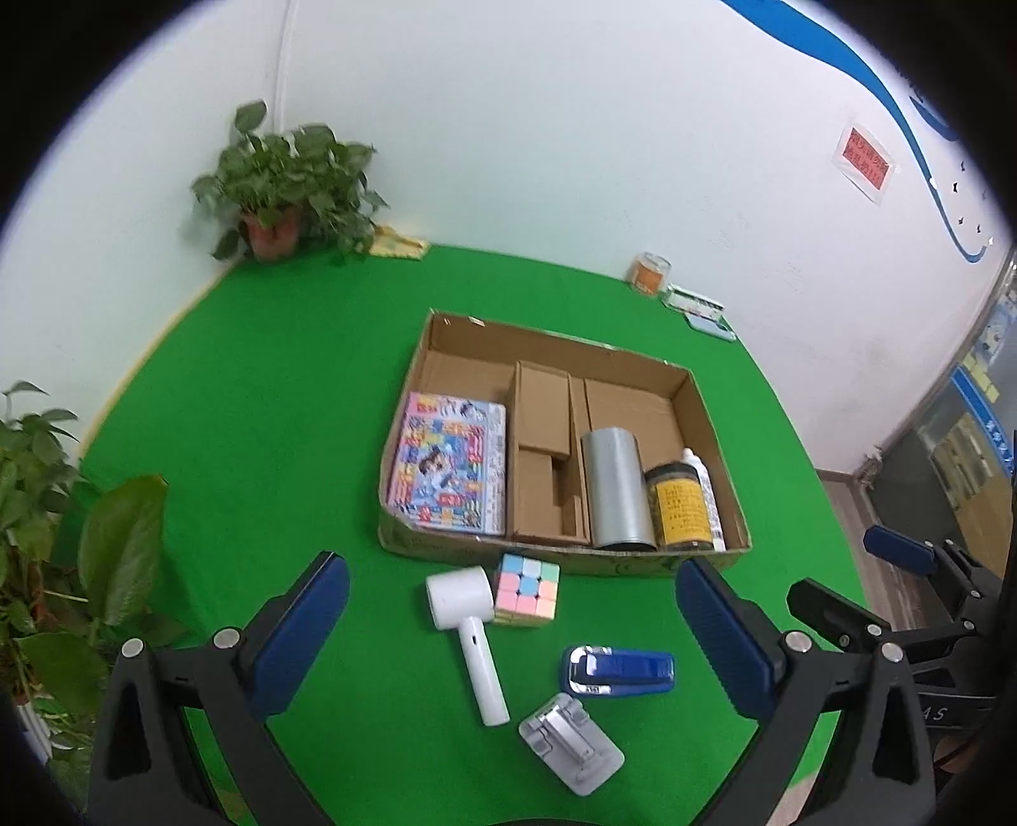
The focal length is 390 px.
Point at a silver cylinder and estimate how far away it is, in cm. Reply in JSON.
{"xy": [620, 511], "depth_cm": 36.4}
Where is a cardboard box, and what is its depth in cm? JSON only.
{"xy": [464, 356], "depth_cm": 57.4}
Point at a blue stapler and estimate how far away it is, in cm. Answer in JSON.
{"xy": [591, 669], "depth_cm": 31.7}
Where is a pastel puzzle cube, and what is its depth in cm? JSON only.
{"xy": [524, 583], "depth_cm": 32.6}
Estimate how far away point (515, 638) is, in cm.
33.9
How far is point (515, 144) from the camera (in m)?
0.696
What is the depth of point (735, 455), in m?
0.591
